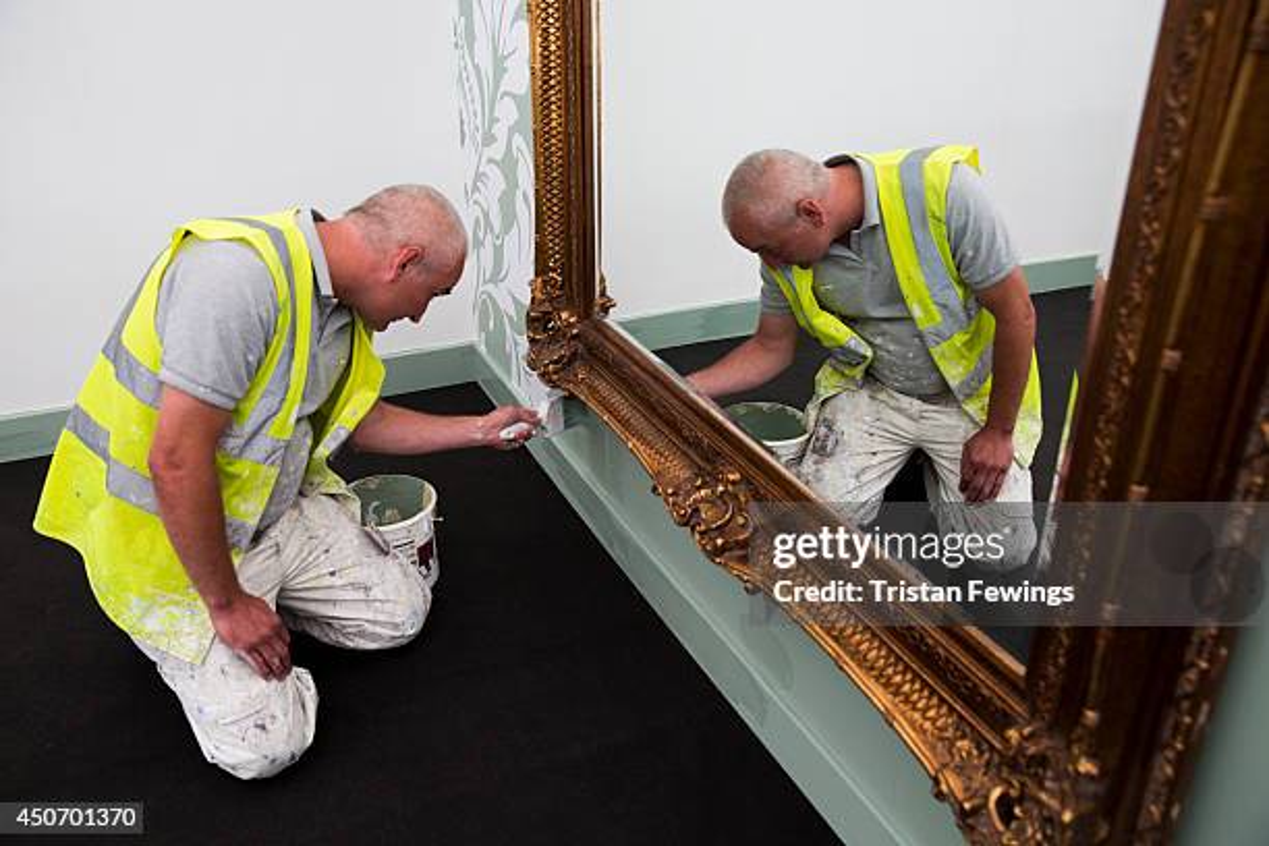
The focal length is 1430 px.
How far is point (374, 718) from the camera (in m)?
2.545
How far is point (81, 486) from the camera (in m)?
2.470
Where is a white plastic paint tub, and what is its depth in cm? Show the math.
Position in the image: (403, 517)
Opposite edges: (374, 477), (438, 575)
Apparent size = √((438 - 374)² + (575 - 477)²) = 117 px
Real size ≈ 24.6 cm
Depth = focal length · real size / apparent size = 1430 · 24.6 / 117 = 300.7 cm
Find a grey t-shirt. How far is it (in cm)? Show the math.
Position in the image: (243, 332)
Opposite edges: (202, 241), (301, 482)
Apparent size = √((301 - 202)² + (482 - 241)²) = 261 px
Real size ≈ 40.5 cm
Depth = focal length · real size / apparent size = 1430 · 40.5 / 261 = 221.9 cm
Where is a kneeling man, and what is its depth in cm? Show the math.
Position in the image: (256, 459)
Opposite edges: (202, 749), (318, 214)
Apparent size = √((318 - 202)² + (749 - 214)²) = 547 px
Real size ≈ 91.6 cm
Depth = focal length · real size / apparent size = 1430 · 91.6 / 547 = 239.5 cm
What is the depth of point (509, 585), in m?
2.896
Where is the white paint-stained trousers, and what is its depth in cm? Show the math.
Position in the image: (312, 604)
Opposite edges: (206, 755), (370, 533)
Apparent size = √((370 - 206)² + (755 - 533)²) = 276 px
Real size ≈ 51.0 cm
Depth = focal length · real size / apparent size = 1430 · 51.0 / 276 = 264.2 cm
